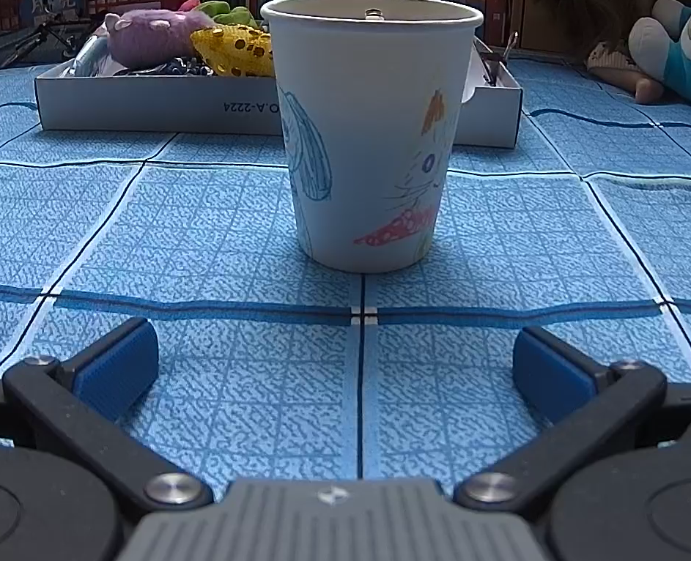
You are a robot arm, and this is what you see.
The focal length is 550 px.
- est. distance the surface at (x=681, y=76) to the surface at (x=556, y=10): 163 mm
- depth order the surface at (x=391, y=401) vs the fuzzy purple plush near (x=151, y=35) - farther: The fuzzy purple plush near (x=151, y=35)
- the surface at (x=620, y=161) camera range: 288 mm
- the white tray near (x=165, y=114) vs the surface at (x=305, y=159) farther: The white tray near (x=165, y=114)
- the surface at (x=556, y=10) observed depth: 494 mm
